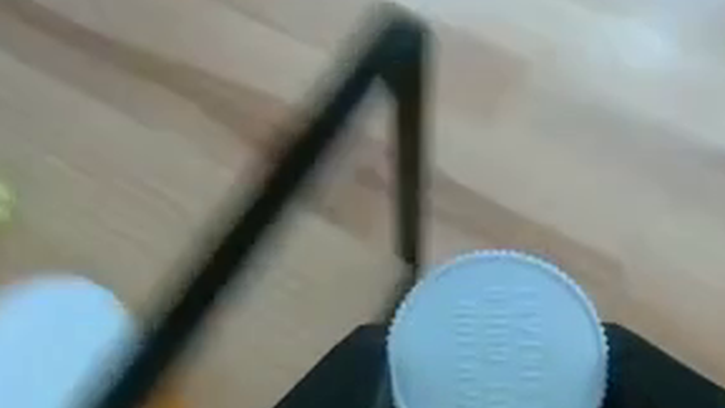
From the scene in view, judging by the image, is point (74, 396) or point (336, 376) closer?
point (336, 376)

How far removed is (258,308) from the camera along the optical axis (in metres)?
0.289

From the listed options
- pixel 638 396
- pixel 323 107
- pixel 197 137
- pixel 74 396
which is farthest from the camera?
pixel 197 137

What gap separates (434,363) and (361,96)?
0.090m

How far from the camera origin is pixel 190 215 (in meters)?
0.309

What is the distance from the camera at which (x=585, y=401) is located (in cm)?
9.2

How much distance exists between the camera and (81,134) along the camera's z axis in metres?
0.330

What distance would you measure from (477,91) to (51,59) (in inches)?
8.03

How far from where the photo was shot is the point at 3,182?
321 mm

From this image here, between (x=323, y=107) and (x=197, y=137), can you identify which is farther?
(x=197, y=137)

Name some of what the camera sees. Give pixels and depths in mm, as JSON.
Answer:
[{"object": "white cap", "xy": [497, 366], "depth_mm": 94}]

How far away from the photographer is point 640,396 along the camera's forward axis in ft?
0.281

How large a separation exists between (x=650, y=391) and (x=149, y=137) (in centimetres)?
27.1

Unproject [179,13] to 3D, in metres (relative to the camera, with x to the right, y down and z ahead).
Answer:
(-0.088, -0.093, 0.413)

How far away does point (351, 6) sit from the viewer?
40.6 cm

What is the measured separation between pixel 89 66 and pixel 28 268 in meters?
0.132

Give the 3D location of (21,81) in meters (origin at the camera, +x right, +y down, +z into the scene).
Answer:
(-0.137, -0.049, 0.345)

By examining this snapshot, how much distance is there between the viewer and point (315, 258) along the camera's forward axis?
0.296 metres
